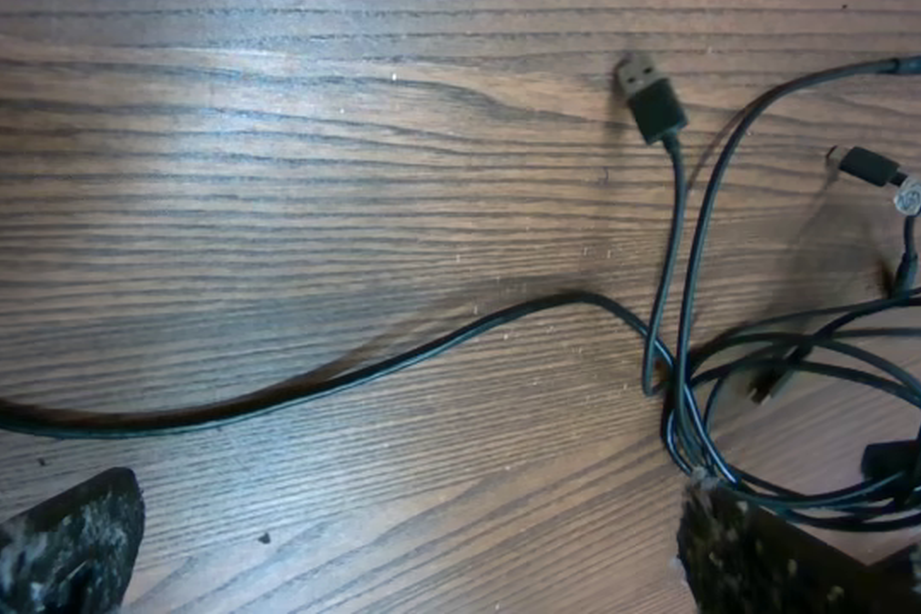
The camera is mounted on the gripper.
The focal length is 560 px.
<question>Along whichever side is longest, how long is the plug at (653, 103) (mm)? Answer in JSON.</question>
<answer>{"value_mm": 34}</answer>
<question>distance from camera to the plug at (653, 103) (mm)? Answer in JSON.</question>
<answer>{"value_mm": 201}</answer>
